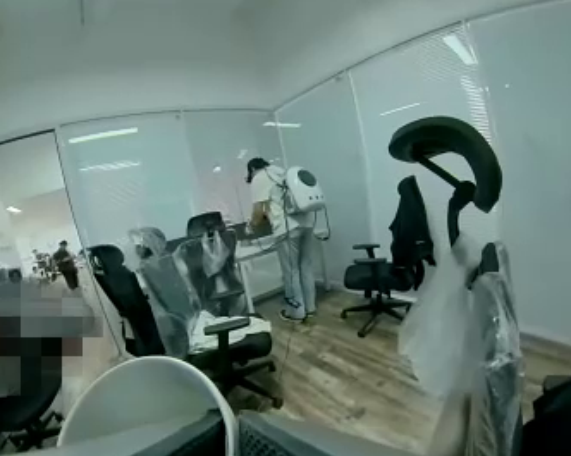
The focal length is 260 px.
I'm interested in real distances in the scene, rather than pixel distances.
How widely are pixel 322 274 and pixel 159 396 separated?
10.929 feet

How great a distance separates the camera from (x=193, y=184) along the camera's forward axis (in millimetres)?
2806

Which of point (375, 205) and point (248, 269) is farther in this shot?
point (248, 269)

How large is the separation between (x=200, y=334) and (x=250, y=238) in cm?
148.4

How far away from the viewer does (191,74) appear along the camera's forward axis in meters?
2.744

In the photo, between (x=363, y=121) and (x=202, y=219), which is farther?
(x=363, y=121)

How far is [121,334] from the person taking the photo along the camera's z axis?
2128mm

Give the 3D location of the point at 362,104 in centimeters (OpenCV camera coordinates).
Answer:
(76.0, -121.7, 256.0)

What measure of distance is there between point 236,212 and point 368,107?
1.805 meters

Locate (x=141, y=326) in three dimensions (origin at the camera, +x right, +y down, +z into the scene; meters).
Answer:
(-0.926, 0.613, 1.432)

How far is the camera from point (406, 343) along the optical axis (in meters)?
0.507

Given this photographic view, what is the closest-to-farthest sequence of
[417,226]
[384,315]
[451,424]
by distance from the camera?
[451,424], [417,226], [384,315]

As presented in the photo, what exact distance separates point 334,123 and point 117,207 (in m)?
2.401

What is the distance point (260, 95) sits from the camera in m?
3.316

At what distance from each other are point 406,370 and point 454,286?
147.9 centimetres

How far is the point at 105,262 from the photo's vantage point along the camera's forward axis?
131.0 centimetres

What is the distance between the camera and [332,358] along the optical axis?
178.1 cm

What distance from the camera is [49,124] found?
6.089ft

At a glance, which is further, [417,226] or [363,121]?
[363,121]

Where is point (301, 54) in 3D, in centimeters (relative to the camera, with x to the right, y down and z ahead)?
(24.2, -200.1, 290.0)

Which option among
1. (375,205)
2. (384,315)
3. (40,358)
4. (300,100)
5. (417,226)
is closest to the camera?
(40,358)

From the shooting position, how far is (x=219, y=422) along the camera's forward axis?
79 millimetres

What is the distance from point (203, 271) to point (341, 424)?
152.4cm
